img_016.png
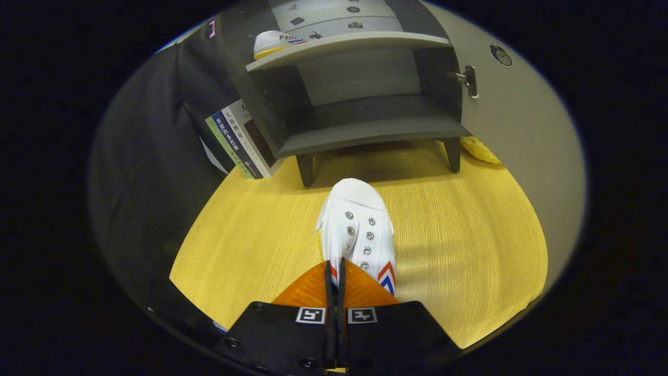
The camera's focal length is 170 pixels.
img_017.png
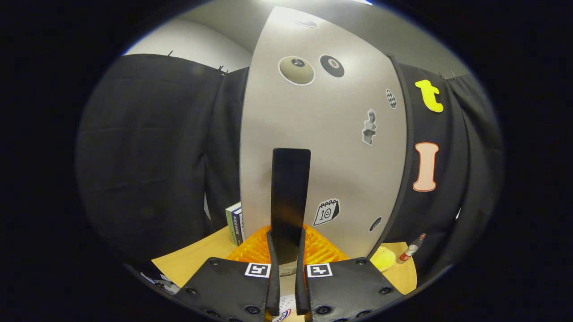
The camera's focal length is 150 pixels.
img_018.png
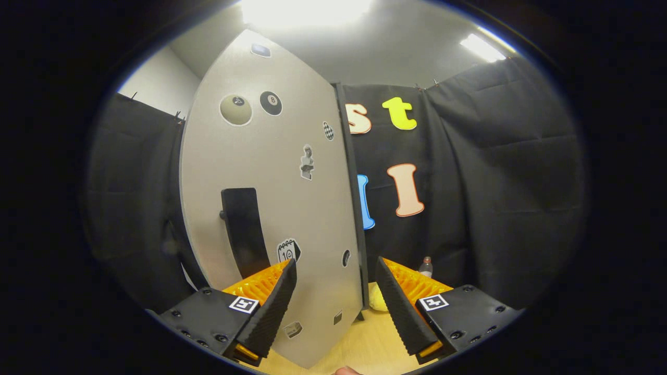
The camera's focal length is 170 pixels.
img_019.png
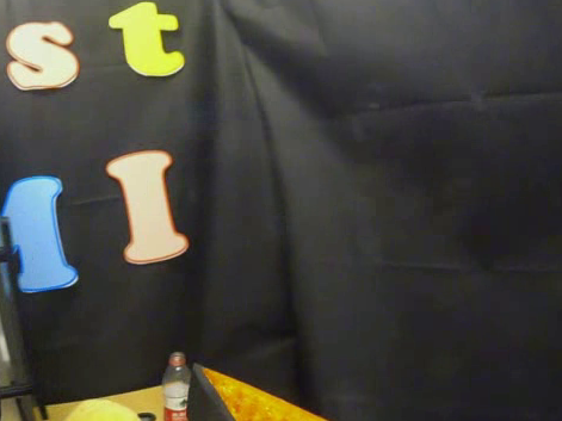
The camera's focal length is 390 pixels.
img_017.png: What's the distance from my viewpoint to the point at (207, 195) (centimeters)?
59.6 centimeters.

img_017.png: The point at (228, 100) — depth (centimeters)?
55.1 centimeters.

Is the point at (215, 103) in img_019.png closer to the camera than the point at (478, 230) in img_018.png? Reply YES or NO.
NO.

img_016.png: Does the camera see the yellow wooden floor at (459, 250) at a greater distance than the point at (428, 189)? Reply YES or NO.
NO.

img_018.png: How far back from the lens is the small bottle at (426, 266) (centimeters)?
58.9 centimeters.

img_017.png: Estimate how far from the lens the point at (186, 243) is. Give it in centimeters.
44.9 centimeters.

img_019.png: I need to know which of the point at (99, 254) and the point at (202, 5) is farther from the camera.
The point at (202, 5).

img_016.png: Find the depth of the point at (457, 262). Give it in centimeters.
11.6 centimeters.

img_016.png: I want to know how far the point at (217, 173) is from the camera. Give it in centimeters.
43.4 centimeters.

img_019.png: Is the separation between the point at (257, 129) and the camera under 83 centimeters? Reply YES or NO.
NO.

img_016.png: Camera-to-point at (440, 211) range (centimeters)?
15.4 centimeters.

